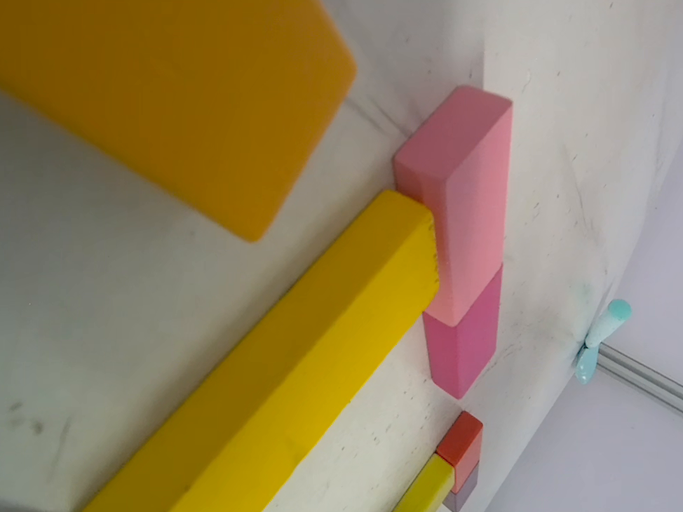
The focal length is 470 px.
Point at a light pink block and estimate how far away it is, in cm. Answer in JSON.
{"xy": [451, 166], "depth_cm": 10.4}
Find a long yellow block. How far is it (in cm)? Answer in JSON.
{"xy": [175, 508], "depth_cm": 8.4}
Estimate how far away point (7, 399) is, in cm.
6.6
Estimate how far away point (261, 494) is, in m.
0.102
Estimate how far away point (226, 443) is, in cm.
8.7
